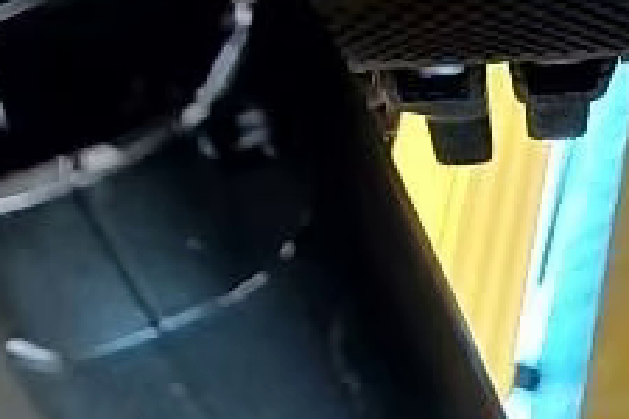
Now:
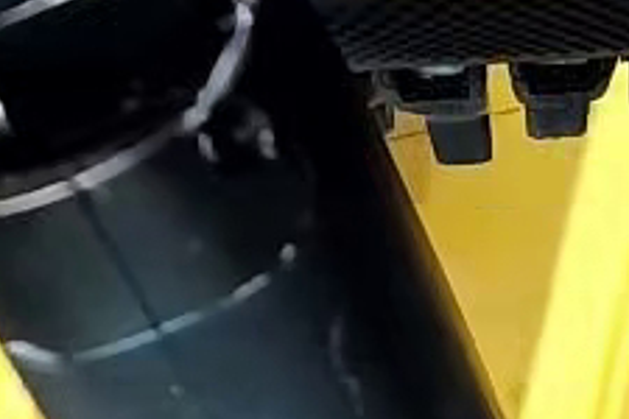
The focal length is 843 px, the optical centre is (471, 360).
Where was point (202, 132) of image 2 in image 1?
on the gripper
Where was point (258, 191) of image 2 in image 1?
on the gripper
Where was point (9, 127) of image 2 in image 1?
on the gripper
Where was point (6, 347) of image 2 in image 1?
on the gripper
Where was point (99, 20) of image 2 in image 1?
on the gripper
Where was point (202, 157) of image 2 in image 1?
on the gripper
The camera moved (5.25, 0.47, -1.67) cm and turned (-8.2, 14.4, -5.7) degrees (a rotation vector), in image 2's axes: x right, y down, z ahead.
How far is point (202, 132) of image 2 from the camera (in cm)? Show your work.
In image 1: it moves with the camera, so can't triangulate
Depth by eye ≈ 5.0 cm
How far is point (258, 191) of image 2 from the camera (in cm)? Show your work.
In image 1: it moves with the camera, so can't triangulate
Depth by eye ≈ 5.3 cm
